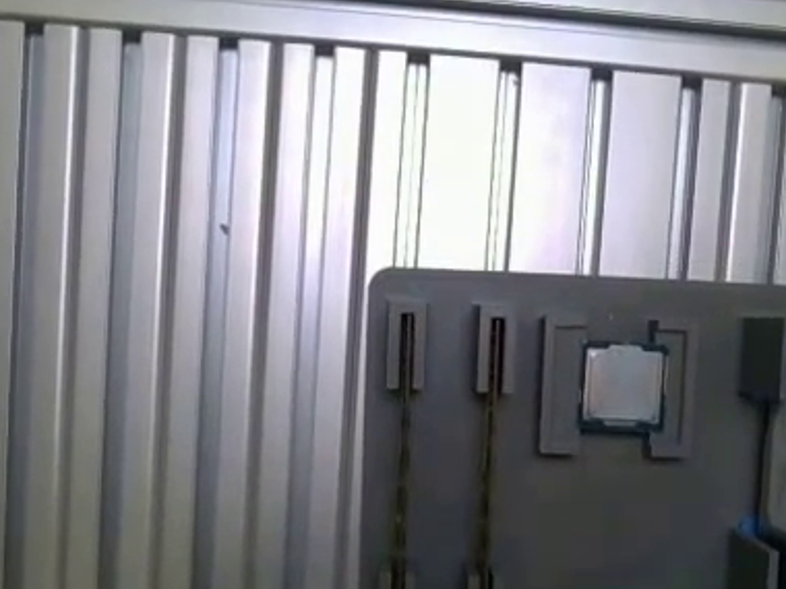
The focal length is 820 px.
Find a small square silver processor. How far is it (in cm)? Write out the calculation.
Position in the image: (625, 375)
Edge pixels: (621, 428), (625, 346)
Apparent span = √((625 - 621)² + (428 - 346)²) = 82 px
Physical span ≈ 3.4 cm
Distance = focal length · physical span / apparent span = 820 · 3.4 / 82 = 34.0 cm
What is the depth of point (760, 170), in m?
0.352
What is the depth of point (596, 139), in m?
0.349
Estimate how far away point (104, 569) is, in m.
0.349
